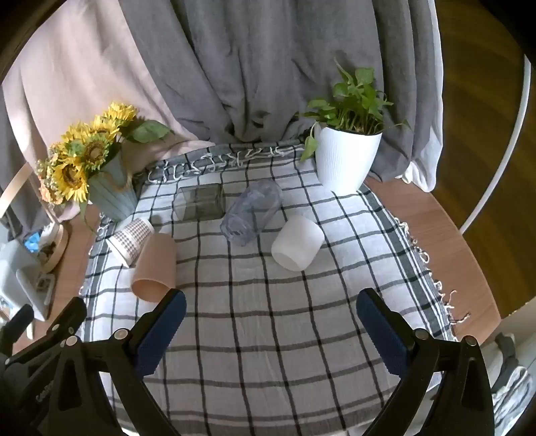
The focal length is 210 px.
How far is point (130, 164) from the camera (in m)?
0.441
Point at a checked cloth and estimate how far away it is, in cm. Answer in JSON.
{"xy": [270, 350], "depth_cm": 24.7}
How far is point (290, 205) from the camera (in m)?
0.416
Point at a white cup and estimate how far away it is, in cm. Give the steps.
Location: (300, 238)
Edge pixels: (283, 266), (311, 221)
Apparent span = √((311 - 283)² + (266 - 221)²) = 53 px
Real span ≈ 8.1 cm
Depth = focal length · real span / apparent span = 210 · 8.1 / 53 = 32.1 cm
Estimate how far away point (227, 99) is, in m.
0.399
